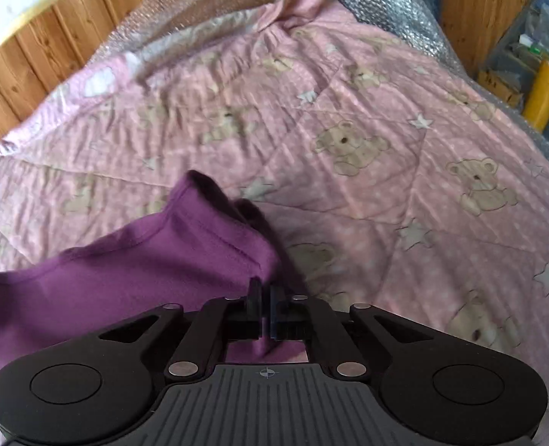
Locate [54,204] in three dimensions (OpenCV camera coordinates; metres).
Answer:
(-0.234, -0.020, 0.237)

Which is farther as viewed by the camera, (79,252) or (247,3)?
(247,3)

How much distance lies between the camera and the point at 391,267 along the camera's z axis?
0.159m

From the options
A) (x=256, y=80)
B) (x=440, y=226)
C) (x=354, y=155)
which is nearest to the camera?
(x=440, y=226)

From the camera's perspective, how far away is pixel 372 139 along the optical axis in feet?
0.704

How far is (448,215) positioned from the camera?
16.8cm

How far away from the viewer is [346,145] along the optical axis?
8.42 inches

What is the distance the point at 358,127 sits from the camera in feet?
0.735

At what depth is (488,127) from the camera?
0.674 feet

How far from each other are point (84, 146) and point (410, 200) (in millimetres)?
354

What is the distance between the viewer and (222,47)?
36.6 centimetres

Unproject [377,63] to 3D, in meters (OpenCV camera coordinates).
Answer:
(0.123, -0.189, 0.283)

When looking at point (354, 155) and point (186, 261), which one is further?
point (354, 155)

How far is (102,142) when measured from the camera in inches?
11.06

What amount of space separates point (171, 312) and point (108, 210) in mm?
179

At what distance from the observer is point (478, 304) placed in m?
0.135

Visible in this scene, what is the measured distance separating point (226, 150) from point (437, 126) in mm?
188

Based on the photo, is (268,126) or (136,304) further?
(268,126)

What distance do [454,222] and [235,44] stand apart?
0.378m

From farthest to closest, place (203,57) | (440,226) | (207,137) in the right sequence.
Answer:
(203,57)
(207,137)
(440,226)

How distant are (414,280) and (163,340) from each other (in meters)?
0.139

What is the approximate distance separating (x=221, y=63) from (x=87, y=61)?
0.252 m

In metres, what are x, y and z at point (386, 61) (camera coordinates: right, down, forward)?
(0.135, -0.194, 0.285)
